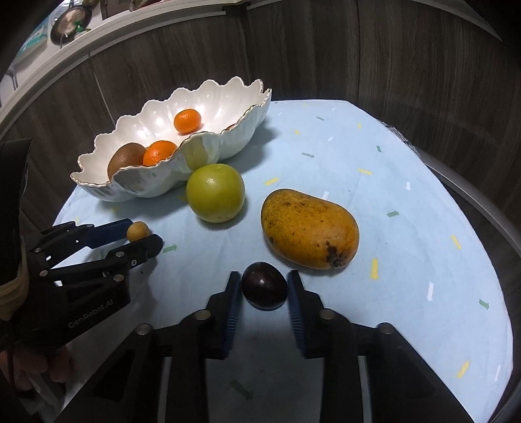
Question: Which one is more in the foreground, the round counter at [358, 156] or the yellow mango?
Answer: yellow mango

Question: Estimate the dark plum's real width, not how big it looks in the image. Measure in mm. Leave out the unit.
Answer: 30

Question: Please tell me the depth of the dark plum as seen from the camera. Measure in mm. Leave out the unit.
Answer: 106

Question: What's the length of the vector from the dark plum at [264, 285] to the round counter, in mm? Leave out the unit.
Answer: 181

